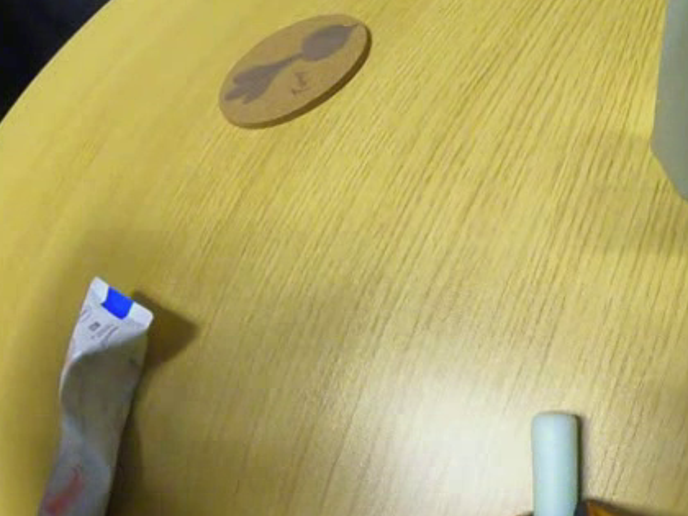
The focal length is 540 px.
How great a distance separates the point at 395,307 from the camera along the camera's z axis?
183 millimetres

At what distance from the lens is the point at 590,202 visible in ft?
0.55

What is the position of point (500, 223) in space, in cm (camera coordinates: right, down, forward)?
(5.4, -1.4, 17.8)

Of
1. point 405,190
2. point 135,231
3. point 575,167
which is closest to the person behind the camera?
point 575,167

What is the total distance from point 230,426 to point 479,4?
0.25 meters

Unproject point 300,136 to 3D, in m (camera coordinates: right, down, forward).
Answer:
(-0.024, -0.063, 0.242)

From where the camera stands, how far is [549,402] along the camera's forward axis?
0.477ft

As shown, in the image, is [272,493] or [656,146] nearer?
[656,146]

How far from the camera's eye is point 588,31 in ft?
0.66

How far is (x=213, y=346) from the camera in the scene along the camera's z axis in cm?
21.4

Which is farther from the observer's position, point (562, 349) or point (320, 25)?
point (320, 25)

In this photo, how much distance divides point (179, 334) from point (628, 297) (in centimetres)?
18.4

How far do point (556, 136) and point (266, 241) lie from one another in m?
0.13

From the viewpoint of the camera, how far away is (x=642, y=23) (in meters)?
0.19

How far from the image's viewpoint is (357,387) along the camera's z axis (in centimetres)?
17.7

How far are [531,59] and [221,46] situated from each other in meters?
0.21

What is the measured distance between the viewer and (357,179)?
215 millimetres
